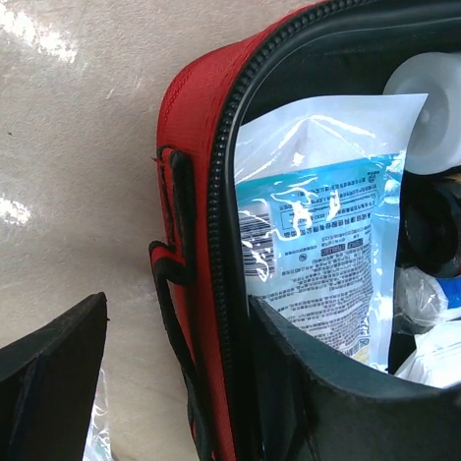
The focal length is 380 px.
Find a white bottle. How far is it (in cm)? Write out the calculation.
Position in the image: (459, 128)
Endpoints: (442, 53), (453, 166)
Apparent size = √((453 − 442)² + (166 − 53)²) = 114 px
Real size ≈ 4.1 cm
Depth = focal length × real size / apparent size = 380 × 4.1 / 114 = 13.7 cm
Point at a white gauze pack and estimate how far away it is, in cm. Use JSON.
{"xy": [319, 166], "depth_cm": 15.2}
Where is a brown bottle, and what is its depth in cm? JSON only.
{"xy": [452, 215], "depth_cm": 15.7}
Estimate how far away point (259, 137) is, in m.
0.141
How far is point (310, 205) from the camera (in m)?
0.155
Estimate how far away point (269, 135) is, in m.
0.142
